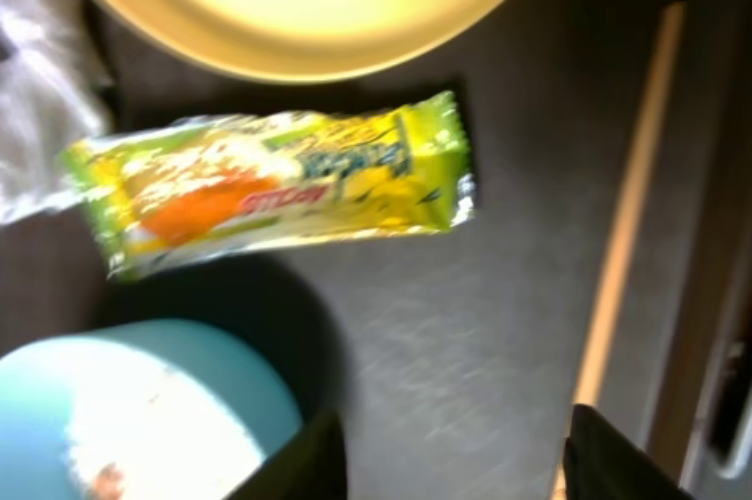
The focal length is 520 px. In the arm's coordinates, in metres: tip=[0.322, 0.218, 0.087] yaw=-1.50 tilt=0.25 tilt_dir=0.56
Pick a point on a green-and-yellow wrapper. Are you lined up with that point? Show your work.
Green-and-yellow wrapper: pixel (210, 187)
Where the gripper would land: (479, 306)
Gap right in the picture ≈ -0.093 m
Gap up in the picture ≈ 0.042 m
Picture right, in the arm's axes = (cos(yaw), sin(yaw)) = (cos(-1.50), sin(-1.50)) = (0.071, -0.997)
Picture up, in the arm's axes = (-sin(yaw), cos(yaw)) = (0.997, 0.071)
Move = gap right * picture right + gap up * picture up = -0.093 * (0.071, -0.997) + 0.042 * (0.997, 0.071) = (0.035, 0.096) m
Goal = tip + move = (0.322, 0.218) + (0.035, 0.096) = (0.357, 0.314) m
Distance to move = sqrt(0.035^2 + 0.096^2) = 0.102 m
Lined up (within 0.02 m)? 0.102 >= 0.02, so no
